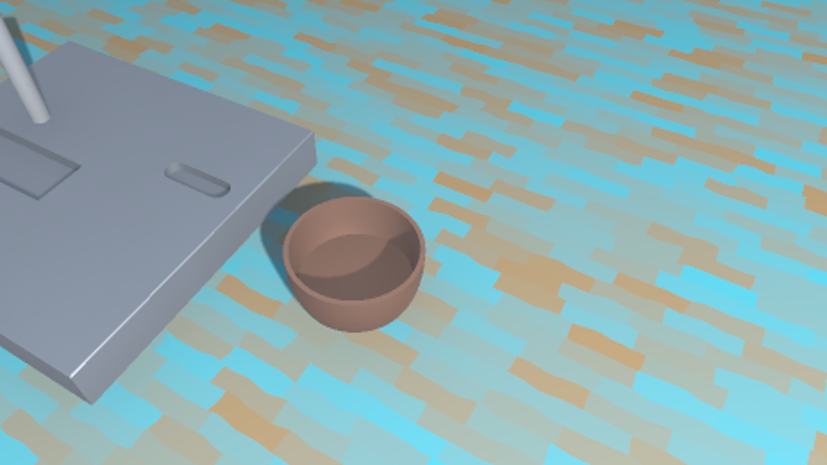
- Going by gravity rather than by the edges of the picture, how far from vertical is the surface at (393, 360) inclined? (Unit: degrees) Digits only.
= 90
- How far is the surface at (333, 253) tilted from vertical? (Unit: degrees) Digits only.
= 90
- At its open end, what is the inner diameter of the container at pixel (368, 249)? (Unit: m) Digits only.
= 0.052
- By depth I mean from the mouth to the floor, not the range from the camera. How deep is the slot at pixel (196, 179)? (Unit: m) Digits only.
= 0.005
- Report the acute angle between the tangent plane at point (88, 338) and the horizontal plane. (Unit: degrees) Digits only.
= 0
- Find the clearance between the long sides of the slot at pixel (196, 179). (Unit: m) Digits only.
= 0.011
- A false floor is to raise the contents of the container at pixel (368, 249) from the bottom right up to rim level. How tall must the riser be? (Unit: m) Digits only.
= 0.019
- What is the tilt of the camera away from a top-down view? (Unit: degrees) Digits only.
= 42
